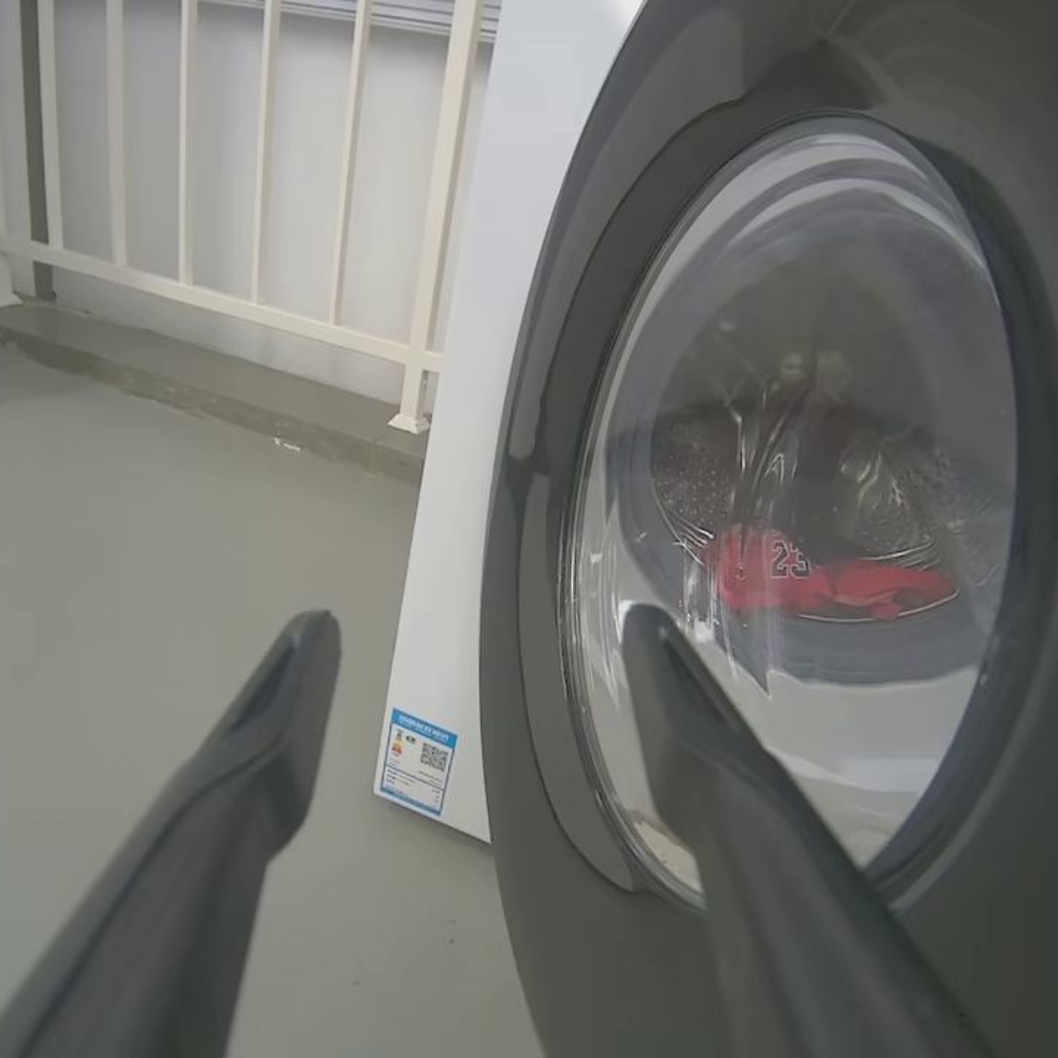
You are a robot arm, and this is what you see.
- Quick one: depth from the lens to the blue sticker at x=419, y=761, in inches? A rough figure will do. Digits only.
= 28
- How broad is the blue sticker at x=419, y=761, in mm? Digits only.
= 73
